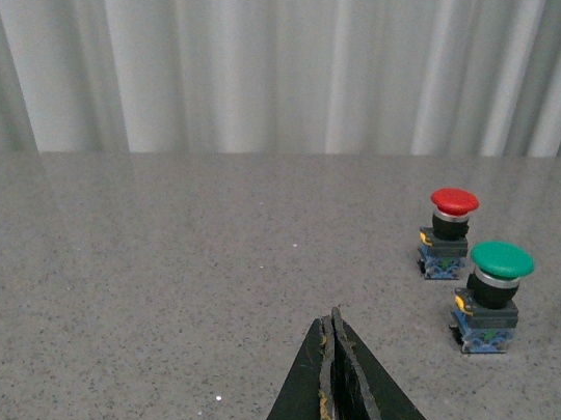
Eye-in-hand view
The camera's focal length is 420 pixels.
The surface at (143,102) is 8.2 centimeters above the table.
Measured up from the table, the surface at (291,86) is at 10.3 centimeters.
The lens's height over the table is 21.6 centimeters.
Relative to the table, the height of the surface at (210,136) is 2.7 centimeters.
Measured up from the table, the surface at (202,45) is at 16.0 centimeters.
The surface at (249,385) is 0.0 centimeters above the table.
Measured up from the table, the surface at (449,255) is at 2.5 centimeters.
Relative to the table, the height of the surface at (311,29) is 18.2 centimeters.
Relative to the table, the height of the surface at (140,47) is 15.7 centimeters.
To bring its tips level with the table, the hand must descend 14.7 centimeters.
